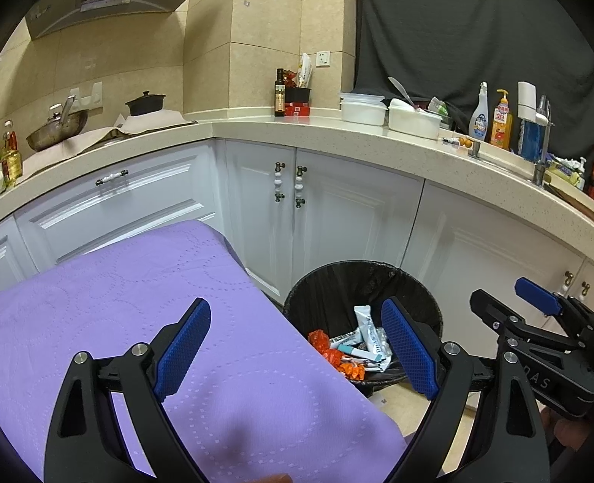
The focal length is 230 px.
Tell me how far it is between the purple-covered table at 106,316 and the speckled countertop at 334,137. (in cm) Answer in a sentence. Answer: The vector from the purple-covered table at 106,316 to the speckled countertop at 334,137 has a length of 53.2 centimetres.
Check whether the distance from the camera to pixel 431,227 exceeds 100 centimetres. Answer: no
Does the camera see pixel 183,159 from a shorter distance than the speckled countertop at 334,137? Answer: no
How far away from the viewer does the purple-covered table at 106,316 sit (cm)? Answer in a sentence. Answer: The range from the camera to the purple-covered table at 106,316 is 22.5 centimetres.
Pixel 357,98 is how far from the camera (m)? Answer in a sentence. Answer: Relative to the camera, pixel 357,98 sits at a depth of 0.703 metres.
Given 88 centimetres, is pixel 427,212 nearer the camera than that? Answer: yes
